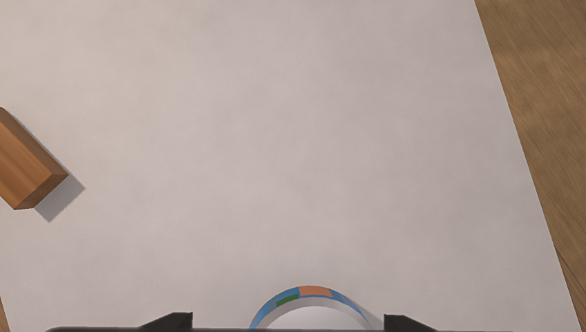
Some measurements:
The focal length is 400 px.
point (x=568, y=164) z distance from camera: 116 centimeters.
point (x=546, y=143) distance from lens: 116 centimeters.
point (x=564, y=326) camera distance: 27 centimeters.
point (x=546, y=143) ↔ the block at pixel (x=25, y=167) distance: 129 centimeters.
the block at pixel (x=25, y=167) z distance from camera: 24 centimeters.
